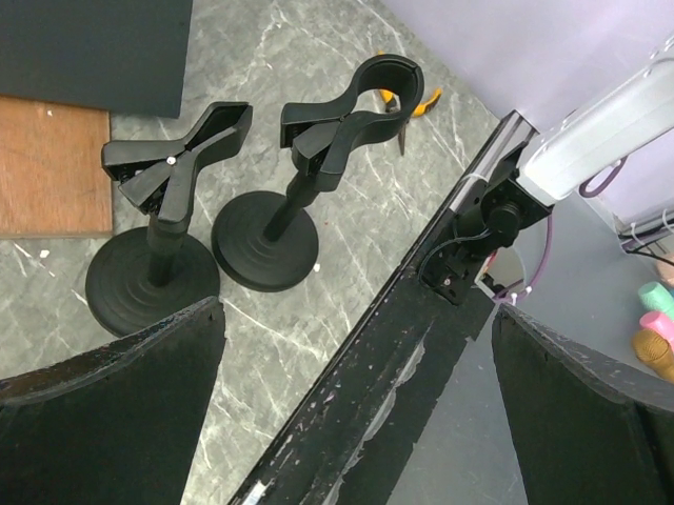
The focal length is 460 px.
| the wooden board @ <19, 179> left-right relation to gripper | left |
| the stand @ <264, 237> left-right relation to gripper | left |
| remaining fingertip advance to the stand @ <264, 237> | 223mm |
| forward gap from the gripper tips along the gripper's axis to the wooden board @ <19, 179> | 205mm |
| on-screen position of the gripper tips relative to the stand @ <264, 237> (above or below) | below |
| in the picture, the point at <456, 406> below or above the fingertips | below |
